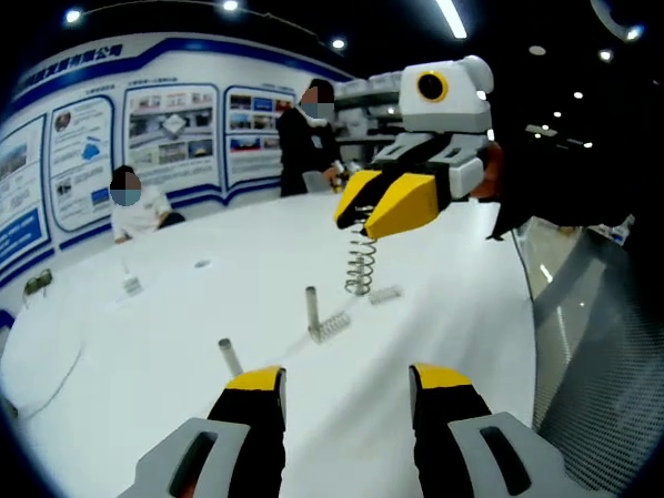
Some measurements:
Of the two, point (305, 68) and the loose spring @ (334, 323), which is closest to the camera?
Looks like the loose spring @ (334, 323).
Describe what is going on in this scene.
A gripper with yellow fingertips is at work over a large white table that has metal pins and coils on it. Two people are on the far side of the table, in front of a wall covered with blue and white display panels. The near gripper's own jaws, also yellow-tipped, show at the bottom of the view.
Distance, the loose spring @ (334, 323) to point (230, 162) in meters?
I get 2.280 m.
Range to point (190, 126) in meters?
The camera is 1.639 m from point (190, 126).
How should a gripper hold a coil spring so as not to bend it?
Gently, without squeezing too hard.
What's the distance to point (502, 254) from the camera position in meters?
About 0.465 m.
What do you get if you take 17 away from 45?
Taking 17 away from 45 leaves 28.
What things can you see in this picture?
I can see coil springs, metal pins, grippers with yellow tips, a white table, two people and wall display panels.
